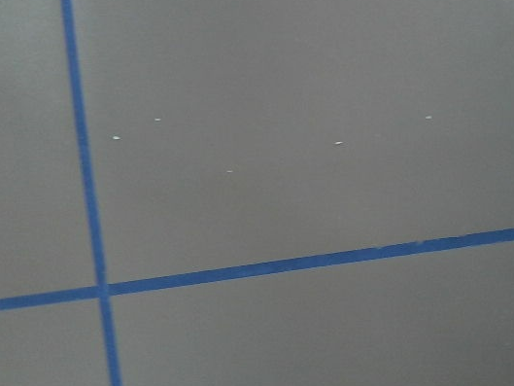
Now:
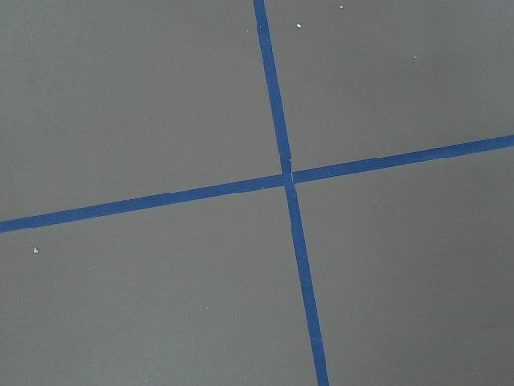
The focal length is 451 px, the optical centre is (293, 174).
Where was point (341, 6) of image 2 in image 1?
[160, 118]
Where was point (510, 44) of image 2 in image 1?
[329, 158]
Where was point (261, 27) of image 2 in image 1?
[81, 138]
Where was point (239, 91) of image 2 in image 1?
[57, 201]
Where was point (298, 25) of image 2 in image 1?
[116, 137]
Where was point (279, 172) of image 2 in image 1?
[93, 284]
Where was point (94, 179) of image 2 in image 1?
out of view
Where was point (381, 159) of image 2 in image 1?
[195, 274]
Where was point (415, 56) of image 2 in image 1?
[232, 169]
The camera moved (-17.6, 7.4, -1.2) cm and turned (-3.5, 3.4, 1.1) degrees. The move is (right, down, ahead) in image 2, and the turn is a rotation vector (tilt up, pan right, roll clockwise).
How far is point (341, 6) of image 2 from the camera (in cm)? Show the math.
In image 1: (160, 118)
Lens distortion: small
Corrected for the turn = (160, 118) rotated by (3.5, -3.4, -1.1) degrees = (128, 91)
Disparity in x = 128 - 341 = -213 px
Pixels from centre = 128 - 293 = -165 px
Depth = (focal length * move right - pixels from centre * move ahead) / disparity = (451 * (-17.6) - (-165) * (-1.2)) / (-213) = (-7937.6 - 198) / (-213) = -8135.6 / (-213) = 38.2 cm
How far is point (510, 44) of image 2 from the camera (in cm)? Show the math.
In image 1: (329, 158)
Lens distortion: small
Corrected for the turn = (329, 158) rotated by (3.5, -3.4, -1.1) degrees = (302, 130)
Disparity in x = 302 - 510 = -208 px
Pixels from centre = 302 - 293 = 9 px
Depth = (focal length * move right - pixels from centre * move ahead) / disparity = (451 * (-17.6) - 9 * (-1.2)) / (-208) = (-7937.6 - (-10.8)) / (-208) = -7926.8 / (-208) = 38.1 cm
